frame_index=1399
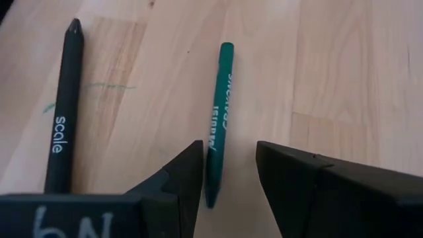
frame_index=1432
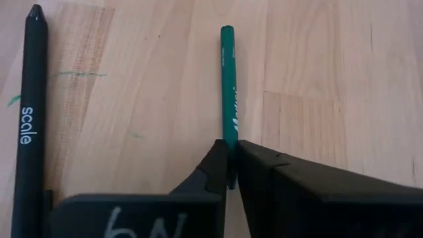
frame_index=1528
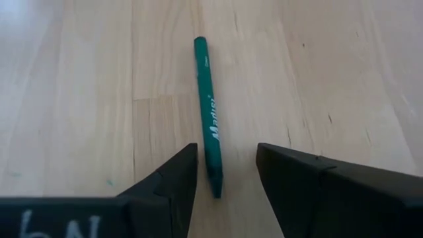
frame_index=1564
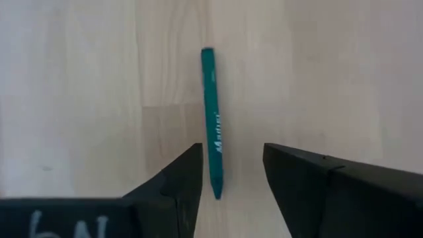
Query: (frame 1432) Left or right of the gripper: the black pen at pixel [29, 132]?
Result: Left
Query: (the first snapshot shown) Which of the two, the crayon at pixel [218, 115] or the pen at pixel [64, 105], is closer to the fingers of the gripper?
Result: The crayon
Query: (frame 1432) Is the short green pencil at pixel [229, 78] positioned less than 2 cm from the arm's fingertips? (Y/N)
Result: N
